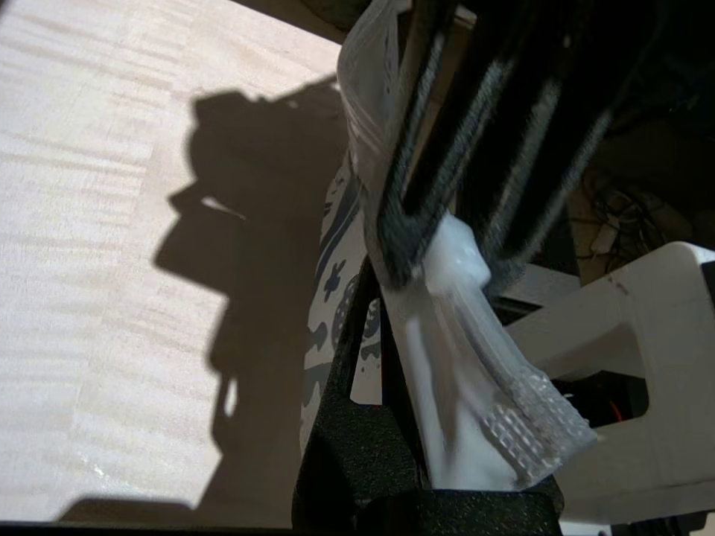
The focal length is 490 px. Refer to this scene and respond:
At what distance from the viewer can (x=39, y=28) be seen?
24.5 cm

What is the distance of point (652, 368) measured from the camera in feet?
0.980

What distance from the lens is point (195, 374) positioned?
201 mm

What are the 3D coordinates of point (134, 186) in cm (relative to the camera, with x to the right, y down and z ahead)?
(-10.4, -3.8, 22.8)

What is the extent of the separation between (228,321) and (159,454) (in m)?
0.060

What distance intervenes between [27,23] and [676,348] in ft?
1.294

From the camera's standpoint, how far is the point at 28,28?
0.793ft

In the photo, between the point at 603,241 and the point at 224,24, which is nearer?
the point at 224,24

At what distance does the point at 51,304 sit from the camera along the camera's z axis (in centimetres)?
19.1

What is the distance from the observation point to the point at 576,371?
0.409 m

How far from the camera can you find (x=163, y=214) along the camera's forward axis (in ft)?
0.748

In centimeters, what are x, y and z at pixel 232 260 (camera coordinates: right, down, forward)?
(-6.0, -0.3, 23.1)

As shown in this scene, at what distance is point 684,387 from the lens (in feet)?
0.907

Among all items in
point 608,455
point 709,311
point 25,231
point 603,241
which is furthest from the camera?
point 603,241

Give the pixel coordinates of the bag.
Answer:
(477, 385)

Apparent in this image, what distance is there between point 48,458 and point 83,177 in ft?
0.394

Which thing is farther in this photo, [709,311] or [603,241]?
[603,241]

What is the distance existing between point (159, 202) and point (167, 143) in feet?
0.118
